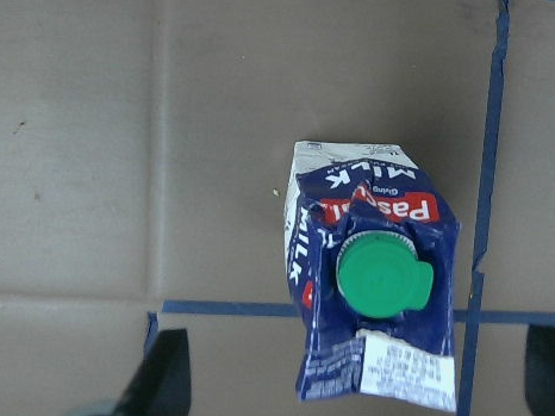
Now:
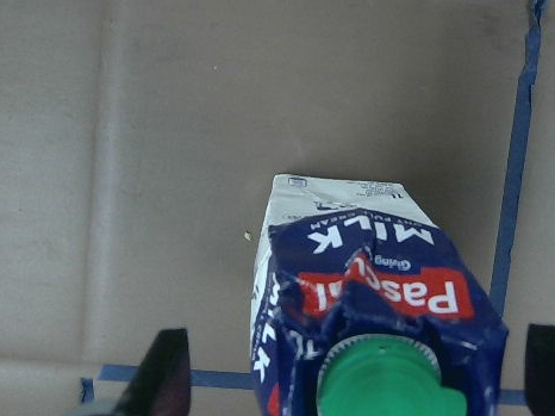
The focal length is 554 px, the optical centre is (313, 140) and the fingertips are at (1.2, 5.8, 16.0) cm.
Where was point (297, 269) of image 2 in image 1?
[318, 197]
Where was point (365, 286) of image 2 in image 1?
[365, 203]
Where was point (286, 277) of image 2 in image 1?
[311, 201]
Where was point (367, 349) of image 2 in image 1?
[368, 239]
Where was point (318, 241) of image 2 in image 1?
[333, 180]
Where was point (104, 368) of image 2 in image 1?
[165, 303]
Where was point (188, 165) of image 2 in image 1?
[226, 137]
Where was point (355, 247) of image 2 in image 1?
[359, 181]
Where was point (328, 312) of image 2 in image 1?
[341, 219]
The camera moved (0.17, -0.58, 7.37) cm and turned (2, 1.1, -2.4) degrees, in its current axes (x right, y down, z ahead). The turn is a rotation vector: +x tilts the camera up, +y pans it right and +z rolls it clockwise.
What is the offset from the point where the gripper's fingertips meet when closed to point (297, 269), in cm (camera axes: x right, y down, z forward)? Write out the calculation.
Match in image 1: (318, 197)
Lens distortion: small
With the camera's turn undone = (318, 197) rotated by (-2, -1.1, 2.4) degrees = (305, 217)
Parallax in y = 217 − 269 = -52 px
Pixels from centre = 217 − 140 = 77 px
Depth = (focal length × move down − pixels from centre × move ahead) ÷ parallax = (554 × (-0.58) − 77 × 7.37) ÷ (-52) = (-321.32 − 567.49) ÷ (-52) = -888.81 ÷ (-52) = 17.1 cm
Right of the camera = (x − centre x) × depth ÷ focal length = (297 − 313) × 17.1 ÷ 554 = -0.5 cm
Down from the camera = (y − centre y) × depth ÷ focal length = (269 − 140) × 17.1 ÷ 554 = 4.0 cm
From the fingertips = (right, down, depth) − fingertips = (-0.5, 4.0, 17.1) − (1.2, 5.8, 16.0) = (-1.7, -1.8, 1.1) cm
Is that point where the fingertips would close? maybe
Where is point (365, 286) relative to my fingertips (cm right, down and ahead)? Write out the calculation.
Match in image 1: (365, 203)
Lens distortion: small
With the camera's turn undone = (365, 203) rotated by (-2, -1.1, 2.4) degrees = (351, 224)
Parallax in y = 224 − 286 = -62 px
Pixels from centre = 224 − 140 = 84 px
Depth = (focal length × move down − pixels from centre × move ahead) ÷ parallax = (554 × (-0.58) − 84 × 7.37) ÷ (-62) = (-321.32 − 619.08) ÷ (-62) = -940.4 ÷ (-62) = 15.2 cm
Right of the camera = (x − centre x) × depth ÷ focal length = (365 − 313) × 15.2 ÷ 554 = 1.4 cm
Down from the camera = (y − centre y) × depth ÷ focal length = (286 − 140) × 15.2 ÷ 554 = 4.0 cm
From the fingertips = (right, down, depth) − fingertips = (1.4, 4.0, 15.2) − (1.2, 5.8, 16.0) = (0.2, -1.8, -0.8) cm
Is that point where the fingertips would close? no
